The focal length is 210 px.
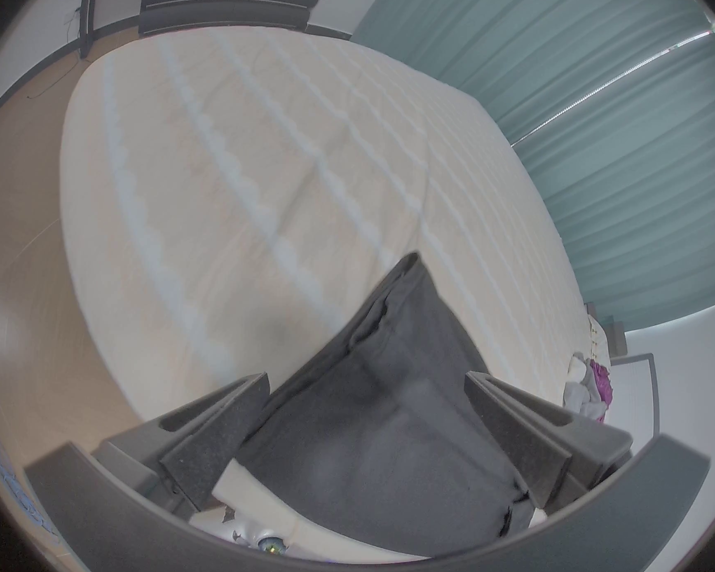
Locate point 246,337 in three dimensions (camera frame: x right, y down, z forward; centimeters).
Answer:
(-6.9, 3.2, 12.4)

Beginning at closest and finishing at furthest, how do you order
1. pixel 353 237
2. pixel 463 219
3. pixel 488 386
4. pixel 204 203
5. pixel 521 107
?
pixel 488 386, pixel 204 203, pixel 353 237, pixel 463 219, pixel 521 107

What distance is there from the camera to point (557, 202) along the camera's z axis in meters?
0.993

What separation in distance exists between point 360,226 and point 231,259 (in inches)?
4.31

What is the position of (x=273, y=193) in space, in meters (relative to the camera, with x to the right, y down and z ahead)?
(-0.066, -0.070, 0.151)

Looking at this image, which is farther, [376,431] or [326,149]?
[326,149]

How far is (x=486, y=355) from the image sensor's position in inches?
9.36

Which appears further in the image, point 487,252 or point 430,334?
point 487,252

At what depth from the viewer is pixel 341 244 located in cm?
17.3

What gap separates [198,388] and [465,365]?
9.33 inches

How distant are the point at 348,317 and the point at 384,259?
6.5 cm

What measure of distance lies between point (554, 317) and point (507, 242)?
0.298 m

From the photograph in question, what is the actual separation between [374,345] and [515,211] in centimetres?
53.9

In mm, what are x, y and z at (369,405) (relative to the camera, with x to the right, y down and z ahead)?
(8, 89, 147)

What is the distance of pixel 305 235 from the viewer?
15.8 centimetres

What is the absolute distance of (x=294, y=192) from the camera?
6.31 inches

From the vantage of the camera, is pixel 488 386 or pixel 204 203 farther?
pixel 204 203

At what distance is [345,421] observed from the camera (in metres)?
0.136

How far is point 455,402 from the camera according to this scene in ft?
0.629

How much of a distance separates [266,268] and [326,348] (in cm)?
6.8

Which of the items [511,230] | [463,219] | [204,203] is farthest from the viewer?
[511,230]

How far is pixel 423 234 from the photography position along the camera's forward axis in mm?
226

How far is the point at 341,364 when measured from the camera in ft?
0.477
